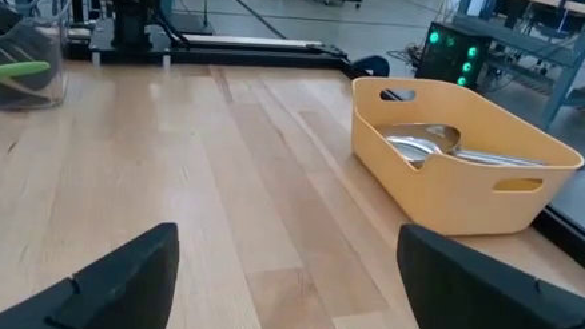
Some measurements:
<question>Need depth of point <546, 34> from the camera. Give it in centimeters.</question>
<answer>333.2 cm</answer>
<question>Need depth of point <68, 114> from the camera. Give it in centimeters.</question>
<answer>47.9 cm</answer>
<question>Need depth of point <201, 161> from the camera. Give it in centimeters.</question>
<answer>43.8 cm</answer>
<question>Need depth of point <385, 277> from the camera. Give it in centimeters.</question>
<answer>33.3 cm</answer>
